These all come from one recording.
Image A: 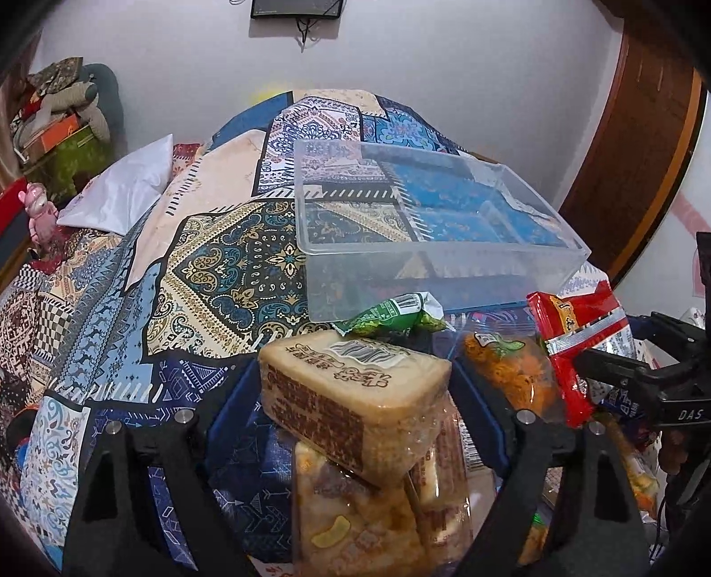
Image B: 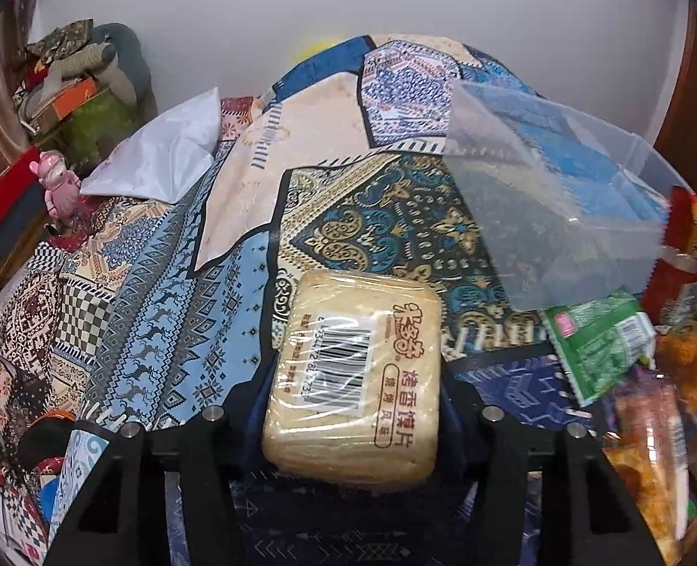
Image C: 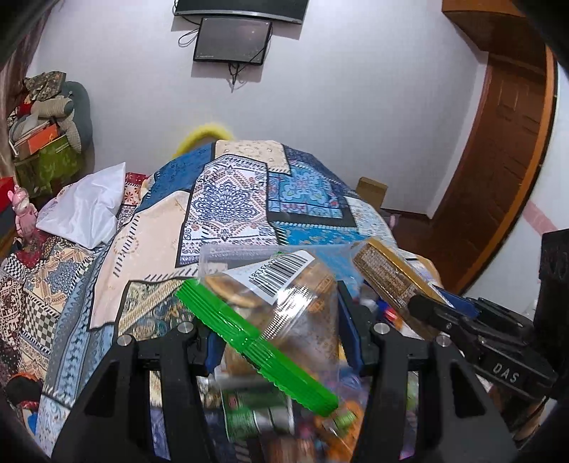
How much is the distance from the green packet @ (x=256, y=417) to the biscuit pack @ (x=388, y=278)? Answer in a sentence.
The actual distance between the green packet @ (x=256, y=417) and the biscuit pack @ (x=388, y=278) is close to 6.7 inches.
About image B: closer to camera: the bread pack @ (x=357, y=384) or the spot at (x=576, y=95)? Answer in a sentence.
Between the bread pack @ (x=357, y=384) and the spot at (x=576, y=95), the one closer to the camera is the bread pack @ (x=357, y=384).
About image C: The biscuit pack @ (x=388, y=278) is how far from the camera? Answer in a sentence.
The depth at the biscuit pack @ (x=388, y=278) is 6.1 inches.
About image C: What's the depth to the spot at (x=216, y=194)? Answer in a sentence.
From the lens, the spot at (x=216, y=194) is about 18.0 inches away.
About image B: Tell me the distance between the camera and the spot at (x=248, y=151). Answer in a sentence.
The estimated depth of the spot at (x=248, y=151) from the camera is 10.2 inches.
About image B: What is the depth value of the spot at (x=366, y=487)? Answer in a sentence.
From the lens, the spot at (x=366, y=487) is about 3.1 inches away.
